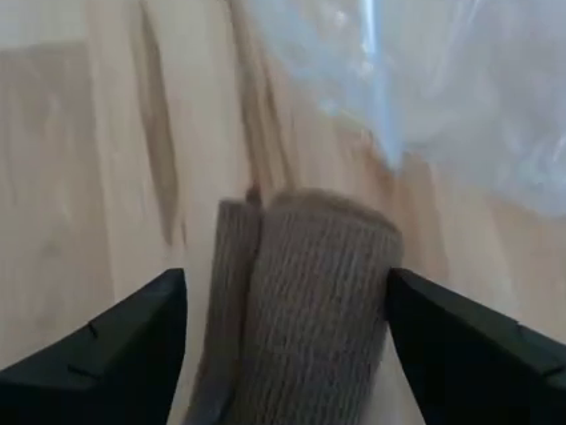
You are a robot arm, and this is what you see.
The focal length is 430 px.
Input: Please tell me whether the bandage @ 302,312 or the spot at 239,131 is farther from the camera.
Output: spot at 239,131
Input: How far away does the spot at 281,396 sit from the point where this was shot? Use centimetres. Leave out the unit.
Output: 10.6
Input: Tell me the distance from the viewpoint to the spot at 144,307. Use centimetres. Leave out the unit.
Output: 7.8
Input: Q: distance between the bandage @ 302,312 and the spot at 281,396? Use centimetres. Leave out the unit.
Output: 2.1
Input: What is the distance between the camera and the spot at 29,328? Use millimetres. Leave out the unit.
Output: 131
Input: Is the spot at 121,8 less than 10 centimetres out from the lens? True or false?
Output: False
